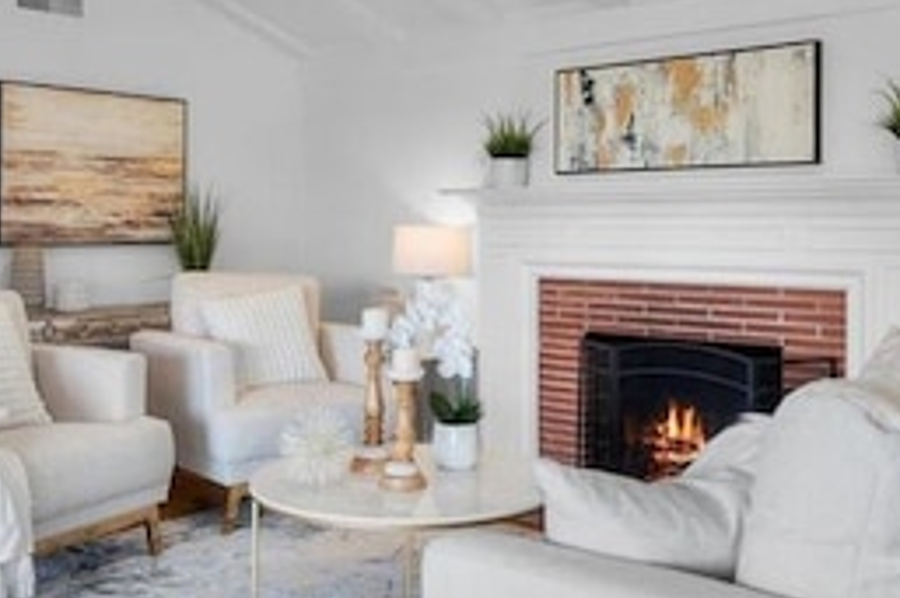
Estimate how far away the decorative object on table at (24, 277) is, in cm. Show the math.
Endpoints: (26, 246), (32, 317)
Physical size ≈ 32.0 cm
Size in the image = √((32 - 26)² + (317 - 246)²) = 71 px
Focal length ≈ 1090 px
Distance = focal length · physical size / size in the image = 1090 · 32.0 / 71 = 491.3 cm
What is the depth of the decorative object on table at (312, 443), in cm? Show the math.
Endpoints: (279, 447), (355, 447)
Physical size ≈ 21.5 cm
Size in the image = 355 - 279 = 76 px
Distance = focal length · physical size / size in the image = 1090 · 21.5 / 76 = 308.4 cm
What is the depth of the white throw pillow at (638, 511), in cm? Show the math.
Endpoints: (542, 508), (741, 531)
Physical size ≈ 28.6 cm
Size in the image = √((741 - 542)² + (531 - 508)²) = 200 px
Distance = focal length · physical size / size in the image = 1090 · 28.6 / 200 = 155.9 cm
